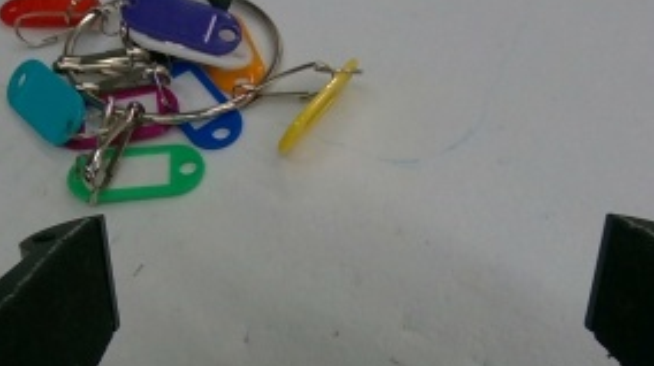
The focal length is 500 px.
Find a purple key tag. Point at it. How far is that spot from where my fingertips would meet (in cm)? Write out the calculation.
Where the fingertips would meet: at (336, 242), depth ≈ 11.2 cm
Purple key tag: at (180, 21), depth ≈ 19.3 cm
Ahead = object depth - fingertip depth = 19.3 - 11.2 = 8.1 cm
Right of the fingertips ≈ -5.4 cm
Down from the fingertips ≈ -8.1 cm
Total distance = √(ahead² + right² + down²) = √(8.1² + (-5.4)² + (-8.1)²) = 12.7 cm
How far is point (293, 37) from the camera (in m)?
0.215
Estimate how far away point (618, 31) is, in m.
0.212
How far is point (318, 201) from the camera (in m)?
0.172
